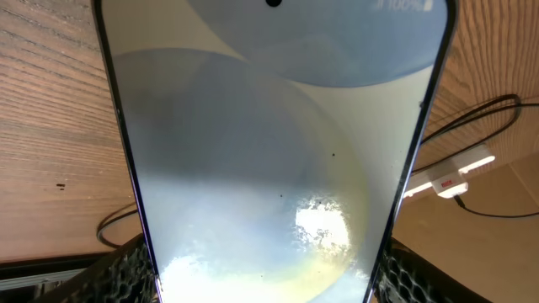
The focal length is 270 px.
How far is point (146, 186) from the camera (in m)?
0.075
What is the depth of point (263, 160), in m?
0.071
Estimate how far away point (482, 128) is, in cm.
38.7
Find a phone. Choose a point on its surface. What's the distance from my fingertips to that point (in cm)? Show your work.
Where the fingertips would meet: pixel (267, 248), depth ≈ 9.5 cm
Phone: pixel (272, 91), depth ≈ 6.3 cm
Forward = object depth − fingertip depth = 6.3 − 9.5 = -3.2 cm
Right of the fingertips ≈ 0.1 cm
Down from the fingertips ≈ -4.8 cm
Total distance = √(forward² + right² + down²) = √((-3.2)² + 0.1² + (-4.8)²) = 5.8 cm
